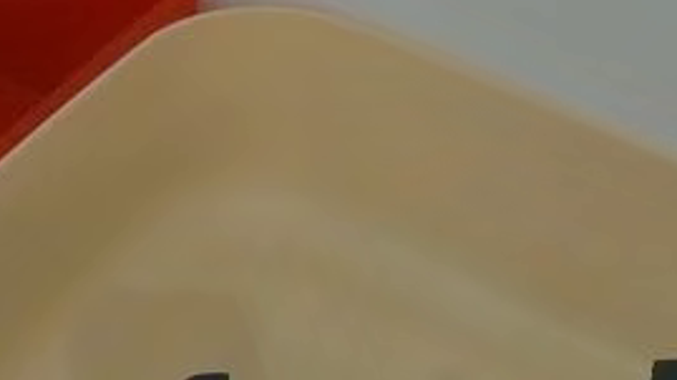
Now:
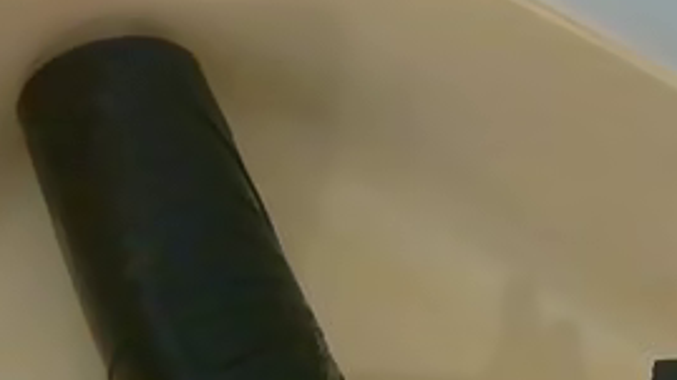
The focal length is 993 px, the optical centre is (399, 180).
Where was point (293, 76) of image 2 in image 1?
[333, 163]
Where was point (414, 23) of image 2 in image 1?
[425, 107]
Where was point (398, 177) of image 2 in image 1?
[417, 236]
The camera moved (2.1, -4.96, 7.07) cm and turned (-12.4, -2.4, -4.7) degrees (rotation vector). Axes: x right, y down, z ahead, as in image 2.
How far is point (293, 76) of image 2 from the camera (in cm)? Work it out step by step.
Match in image 1: (333, 163)
Lens distortion: small
Corrected for the turn = (333, 163) rotated by (12.4, 2.4, 4.7) degrees = (384, -60)
Disparity in y = -60 − 76 = -136 px
Pixels from centre = -60 − 180 = -240 px
Depth = (focal length × move down − pixels from centre × move ahead) ÷ disparity = (993 × (-4.96) − (-240) × 7.07) ÷ (-136) = (-4925.28 − (-1696.8)) ÷ (-136) = -3228.48 ÷ (-136) = 23.7 cm
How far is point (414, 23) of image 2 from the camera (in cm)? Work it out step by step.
Match in image 1: (425, 107)
Lens distortion: small
Corrected for the turn = (425, 107) rotated by (12.4, 2.4, 4.7) degrees = (484, -112)
Disparity in y = -112 − 23 = -135 px
Pixels from centre = -112 − 180 = -292 px
Depth = (focal length × move down − pixels from centre × move ahead) ÷ disparity = (993 × (-4.96) − (-292) × 7.07) ÷ (-135) = (-4925.28 − (-2064.44)) ÷ (-135) = -2860.84 ÷ (-135) = 21.2 cm
